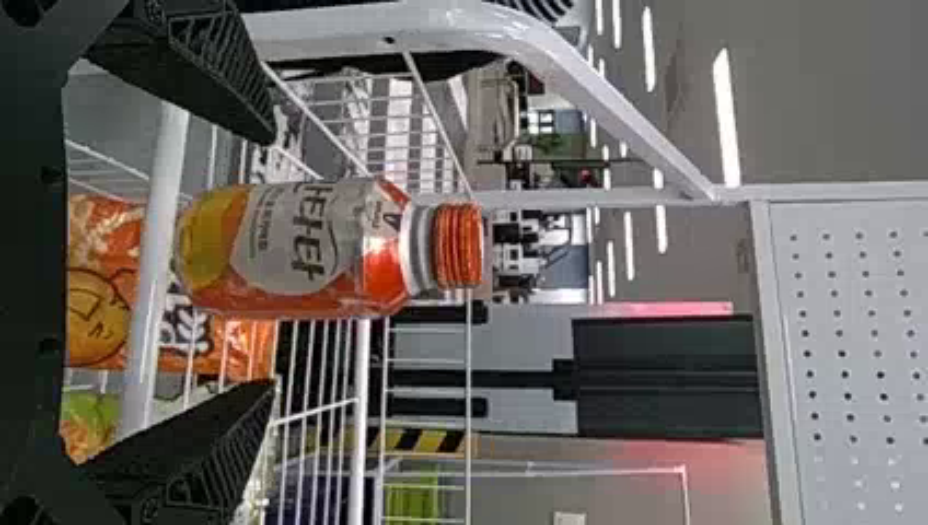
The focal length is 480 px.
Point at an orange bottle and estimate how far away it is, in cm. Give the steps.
Location: (298, 250)
Endpoints: (177, 258), (483, 241)
Size in pixels = sqrt((483 - 177)^2 + (258 - 241)^2) = 306 px
Real size: about 12.9 cm
Depth = focal length * real size / size in pixels = 480 * 12.9 / 306 = 20.2 cm
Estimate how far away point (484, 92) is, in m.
7.548
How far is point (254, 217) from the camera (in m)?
0.195
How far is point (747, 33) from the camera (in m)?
3.675
